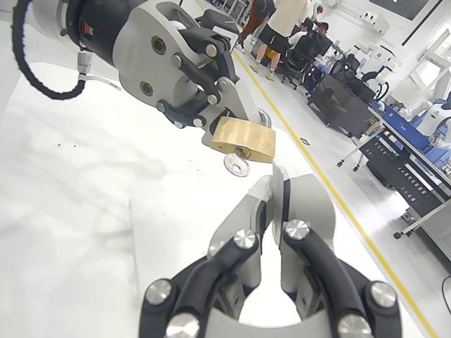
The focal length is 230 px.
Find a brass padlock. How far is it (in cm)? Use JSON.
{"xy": [245, 141], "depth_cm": 17.5}
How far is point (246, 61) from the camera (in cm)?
436.5
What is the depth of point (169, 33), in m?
0.151
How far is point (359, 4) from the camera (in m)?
5.933
